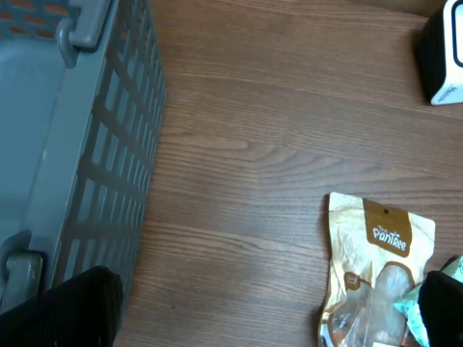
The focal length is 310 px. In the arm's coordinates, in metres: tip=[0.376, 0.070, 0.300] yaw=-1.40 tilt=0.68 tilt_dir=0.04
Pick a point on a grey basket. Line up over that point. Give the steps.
Grey basket: at (46, 193)
Spot straight below the gripper: (241, 254)
Error right in the picture ~ -0.092 m
Error up in the picture ~ 0.033 m
Picture right, in the arm's axes = (cos(yaw), sin(yaw)) = (cos(-1.40), sin(-1.40)) = (0.170, -0.985)
Picture up, in the arm's axes = (-sin(yaw), cos(yaw)) = (0.985, 0.170)
Move = error right * picture right + error up * picture up = -0.092 * (0.170, -0.985) + 0.033 * (0.985, 0.170) = (0.017, 0.096) m
Target = tip + move = (0.376, 0.070) + (0.017, 0.096) = (0.393, 0.166) m
Length of the move = sqrt(0.017**2 + 0.096**2) = 0.097 m
Lined up to begin with (within 0.02 m)? 0.097 >= 0.02, so no
